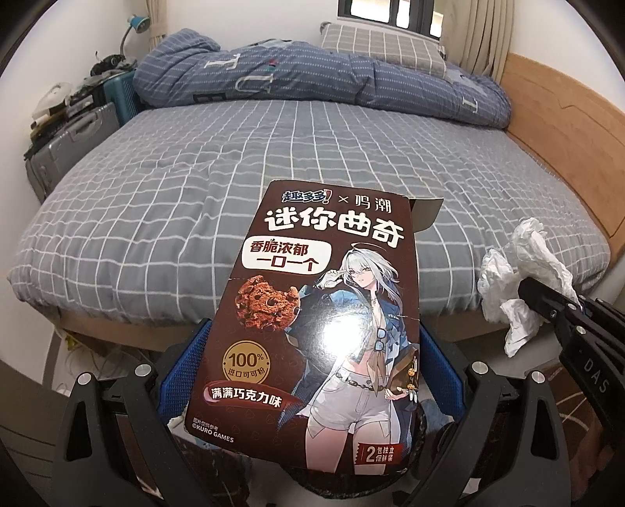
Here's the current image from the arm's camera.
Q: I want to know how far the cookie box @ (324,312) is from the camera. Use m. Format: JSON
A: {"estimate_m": 0.096}
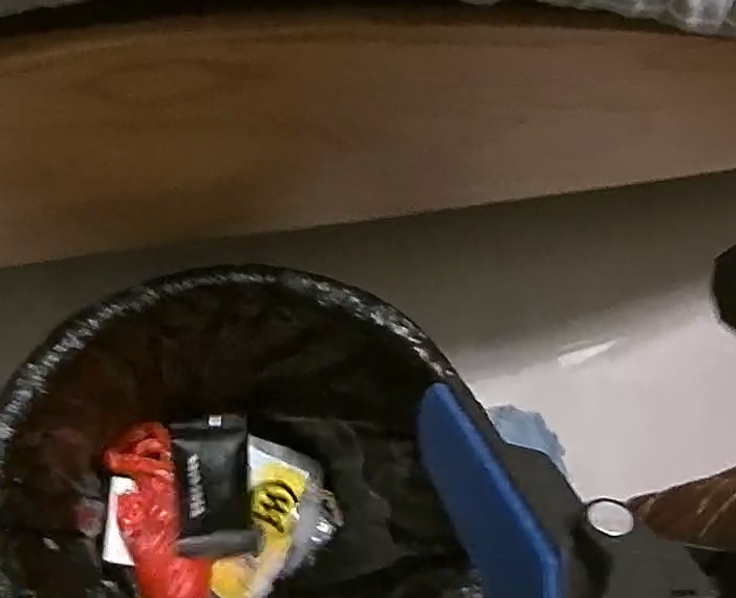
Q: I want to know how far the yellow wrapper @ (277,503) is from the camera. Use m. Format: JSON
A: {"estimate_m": 0.451}
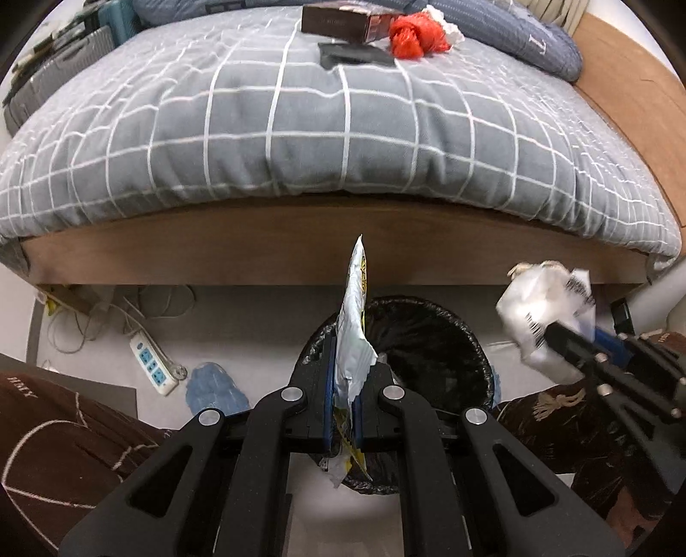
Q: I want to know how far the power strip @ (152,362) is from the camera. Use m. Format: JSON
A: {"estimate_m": 0.487}
